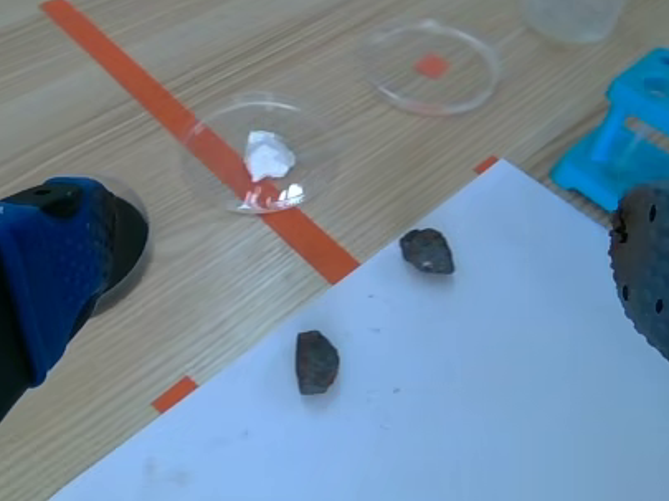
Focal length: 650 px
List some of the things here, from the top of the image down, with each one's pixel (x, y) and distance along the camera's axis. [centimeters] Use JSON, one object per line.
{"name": "clear petri dish", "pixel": [422, 66], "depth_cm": 44.4}
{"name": "crumpled white paper", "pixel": [268, 156], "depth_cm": 36.6}
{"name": "clear petri dish", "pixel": [218, 162], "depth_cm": 38.1}
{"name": "clear petri dish", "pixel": [132, 224], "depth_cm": 34.3}
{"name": "dark rock", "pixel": [427, 248], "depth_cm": 32.2}
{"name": "dark rock", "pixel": [317, 362], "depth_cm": 28.0}

